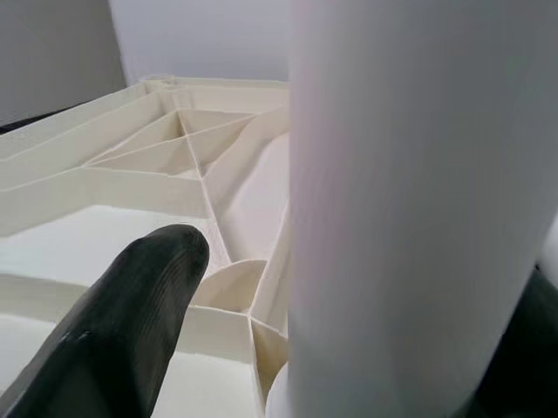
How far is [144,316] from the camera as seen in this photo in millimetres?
62

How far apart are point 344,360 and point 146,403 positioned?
35mm

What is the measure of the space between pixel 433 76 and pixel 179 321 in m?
0.06

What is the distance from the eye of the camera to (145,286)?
0.07 metres

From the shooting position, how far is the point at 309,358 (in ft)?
0.22

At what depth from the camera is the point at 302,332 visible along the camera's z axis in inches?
2.60

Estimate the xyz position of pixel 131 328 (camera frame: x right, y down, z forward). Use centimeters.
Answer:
(-2.5, 2.1, 5.9)

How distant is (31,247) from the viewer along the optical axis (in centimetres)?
23.0

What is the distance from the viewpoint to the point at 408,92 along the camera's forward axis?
1.87 inches

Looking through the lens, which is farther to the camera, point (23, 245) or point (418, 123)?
point (23, 245)

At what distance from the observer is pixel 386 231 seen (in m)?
0.06

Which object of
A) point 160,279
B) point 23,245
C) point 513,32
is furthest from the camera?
point 23,245

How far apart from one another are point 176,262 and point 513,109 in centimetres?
6.6

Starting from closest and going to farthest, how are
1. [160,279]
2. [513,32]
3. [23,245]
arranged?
[513,32]
[160,279]
[23,245]

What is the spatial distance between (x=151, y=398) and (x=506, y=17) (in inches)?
3.07

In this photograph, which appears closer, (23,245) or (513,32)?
(513,32)

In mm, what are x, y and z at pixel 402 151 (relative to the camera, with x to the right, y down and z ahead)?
(18, -8, 50)

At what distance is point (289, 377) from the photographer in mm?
74

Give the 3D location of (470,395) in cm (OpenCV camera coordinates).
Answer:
(3.4, 3.4, 6.2)

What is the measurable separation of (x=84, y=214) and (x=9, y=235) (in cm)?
4.7

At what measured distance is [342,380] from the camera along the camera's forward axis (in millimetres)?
63

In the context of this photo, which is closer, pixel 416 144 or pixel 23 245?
pixel 416 144
